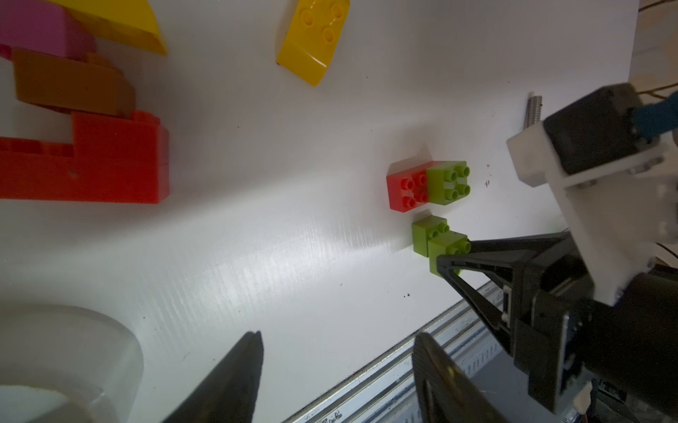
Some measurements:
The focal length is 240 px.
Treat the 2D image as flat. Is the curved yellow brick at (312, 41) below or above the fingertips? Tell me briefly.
The curved yellow brick at (312, 41) appears above the fingertips in the 2D image.

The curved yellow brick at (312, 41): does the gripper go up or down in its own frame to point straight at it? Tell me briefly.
You'd move up.

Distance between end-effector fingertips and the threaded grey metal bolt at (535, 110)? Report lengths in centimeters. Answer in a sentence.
From the end effector fingertips to the threaded grey metal bolt at (535, 110) it is 36.1cm.

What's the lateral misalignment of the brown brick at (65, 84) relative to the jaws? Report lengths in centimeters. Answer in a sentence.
With respect to the gripper tips, the lateral displacement of the brown brick at (65, 84) is 11.8cm to the left.

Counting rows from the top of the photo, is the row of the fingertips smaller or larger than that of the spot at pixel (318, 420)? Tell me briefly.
The row number is smaller for the fingertips.

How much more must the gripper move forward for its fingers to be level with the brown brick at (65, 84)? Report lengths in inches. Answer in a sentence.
The forward offset of the brown brick at (65, 84) from the gripper's fingertips along the tool axis is 2.0in.

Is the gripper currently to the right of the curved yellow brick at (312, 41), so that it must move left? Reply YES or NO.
YES.

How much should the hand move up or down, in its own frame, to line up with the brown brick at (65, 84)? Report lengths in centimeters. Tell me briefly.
Go 8.8cm up.

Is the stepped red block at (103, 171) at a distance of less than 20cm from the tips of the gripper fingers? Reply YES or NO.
YES.

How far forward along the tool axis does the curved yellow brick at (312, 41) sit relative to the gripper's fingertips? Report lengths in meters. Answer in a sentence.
The fingertips would draw even with the curved yellow brick at (312, 41) after a forward move of 0.123m.

